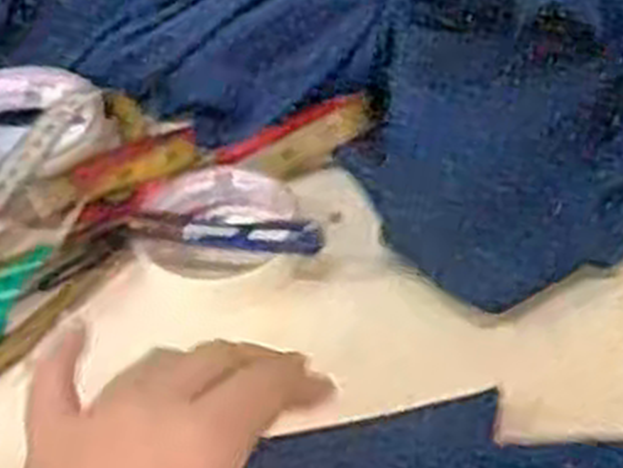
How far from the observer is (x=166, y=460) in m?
0.336

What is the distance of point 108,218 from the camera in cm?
60.9

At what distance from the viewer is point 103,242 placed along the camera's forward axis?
60.1 cm

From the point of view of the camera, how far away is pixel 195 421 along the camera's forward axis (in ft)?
1.122

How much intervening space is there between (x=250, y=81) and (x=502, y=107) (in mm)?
157

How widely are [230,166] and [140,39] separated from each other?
11.5 centimetres

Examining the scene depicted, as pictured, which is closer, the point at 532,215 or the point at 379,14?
the point at 532,215

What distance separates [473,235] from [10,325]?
22.8cm

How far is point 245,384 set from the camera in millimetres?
356

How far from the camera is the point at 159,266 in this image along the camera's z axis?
58.9 centimetres

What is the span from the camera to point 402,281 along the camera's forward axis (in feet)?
1.908

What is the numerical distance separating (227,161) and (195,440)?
312 millimetres

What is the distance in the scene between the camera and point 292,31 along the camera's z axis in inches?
25.75

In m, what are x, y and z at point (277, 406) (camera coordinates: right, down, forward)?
(-0.010, 0.054, 0.362)

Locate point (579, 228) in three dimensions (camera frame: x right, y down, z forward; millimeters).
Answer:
(136, -3, 575)

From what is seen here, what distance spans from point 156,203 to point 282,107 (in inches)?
3.65

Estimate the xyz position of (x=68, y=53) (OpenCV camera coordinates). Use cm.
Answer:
(-14.2, -10.7, 70.9)

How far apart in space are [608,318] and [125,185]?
0.254 m

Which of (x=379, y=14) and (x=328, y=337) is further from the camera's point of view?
(x=379, y=14)

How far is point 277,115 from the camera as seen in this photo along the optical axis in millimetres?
654
